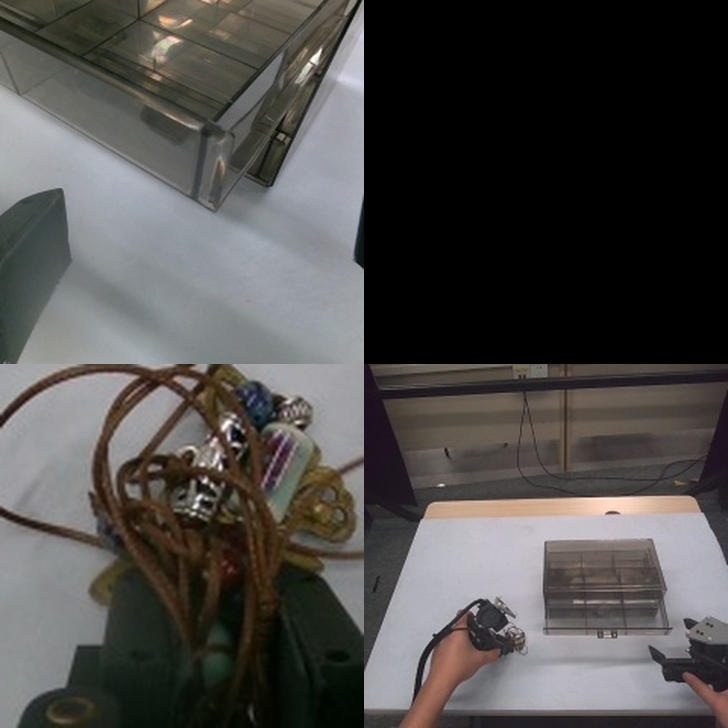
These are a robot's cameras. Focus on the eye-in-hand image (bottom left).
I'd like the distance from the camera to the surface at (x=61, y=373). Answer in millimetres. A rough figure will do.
~114 millimetres.
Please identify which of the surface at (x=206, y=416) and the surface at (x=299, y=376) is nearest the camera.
The surface at (x=206, y=416).
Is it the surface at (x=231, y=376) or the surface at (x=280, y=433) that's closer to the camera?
The surface at (x=280, y=433).
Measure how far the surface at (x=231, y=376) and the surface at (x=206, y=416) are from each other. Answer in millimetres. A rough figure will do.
~21 millimetres.
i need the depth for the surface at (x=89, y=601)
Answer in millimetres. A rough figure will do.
~112 millimetres.
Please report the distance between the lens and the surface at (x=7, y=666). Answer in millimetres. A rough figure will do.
~109 millimetres.
